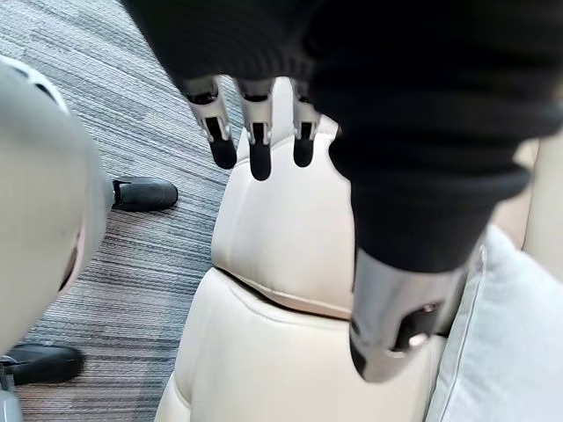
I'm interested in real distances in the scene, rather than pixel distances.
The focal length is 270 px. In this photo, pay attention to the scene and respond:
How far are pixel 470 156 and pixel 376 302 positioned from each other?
0.127 feet

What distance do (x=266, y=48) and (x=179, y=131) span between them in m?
0.61

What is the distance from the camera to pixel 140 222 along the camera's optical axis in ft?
1.83

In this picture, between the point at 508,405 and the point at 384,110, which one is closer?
the point at 384,110

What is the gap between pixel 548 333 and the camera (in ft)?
0.98

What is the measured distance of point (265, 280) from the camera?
0.29 meters

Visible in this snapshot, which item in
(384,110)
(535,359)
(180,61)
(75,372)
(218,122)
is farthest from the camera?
(75,372)

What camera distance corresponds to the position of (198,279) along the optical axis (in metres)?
0.61

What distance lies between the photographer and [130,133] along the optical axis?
551mm

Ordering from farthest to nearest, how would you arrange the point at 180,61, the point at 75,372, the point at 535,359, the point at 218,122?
the point at 75,372 > the point at 535,359 > the point at 218,122 > the point at 180,61

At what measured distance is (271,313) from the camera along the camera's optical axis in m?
0.28

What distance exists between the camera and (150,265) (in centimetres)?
56.7

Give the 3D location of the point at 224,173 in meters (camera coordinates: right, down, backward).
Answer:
(-0.157, -0.110, -0.647)

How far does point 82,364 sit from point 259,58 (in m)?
0.68

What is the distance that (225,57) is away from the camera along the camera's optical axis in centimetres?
6.8

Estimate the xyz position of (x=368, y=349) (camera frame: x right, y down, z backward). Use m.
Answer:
(0.022, 0.036, -0.074)

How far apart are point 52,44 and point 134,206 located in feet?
1.10

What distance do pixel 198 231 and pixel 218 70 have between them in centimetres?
57.6

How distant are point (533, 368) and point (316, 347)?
25.5 centimetres

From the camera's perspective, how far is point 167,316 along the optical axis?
58.3 cm

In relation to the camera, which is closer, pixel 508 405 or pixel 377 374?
pixel 377 374

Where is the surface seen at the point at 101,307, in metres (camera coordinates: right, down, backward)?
(-0.374, 0.177, -0.532)

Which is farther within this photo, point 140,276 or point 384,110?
point 140,276
